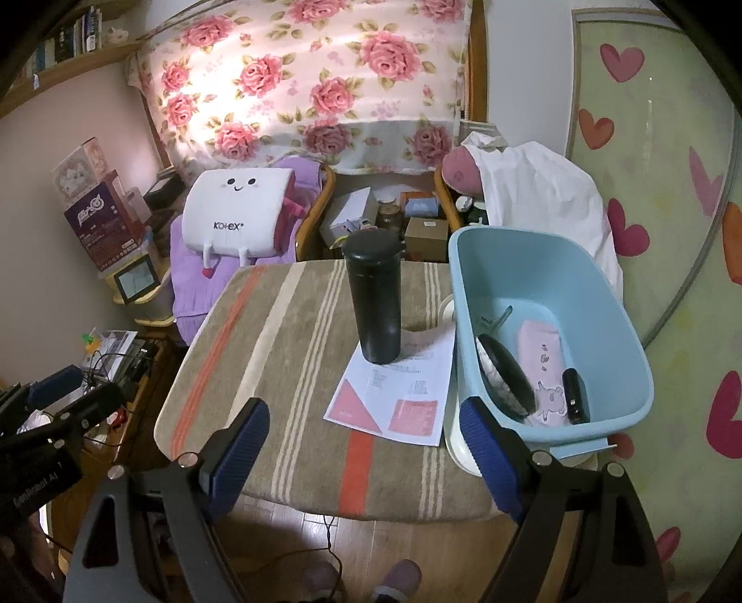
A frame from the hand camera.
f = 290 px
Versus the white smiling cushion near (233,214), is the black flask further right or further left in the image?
Right.
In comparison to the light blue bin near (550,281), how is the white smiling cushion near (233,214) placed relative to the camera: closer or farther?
Farther.
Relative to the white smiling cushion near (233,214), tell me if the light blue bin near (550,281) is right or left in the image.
Right.
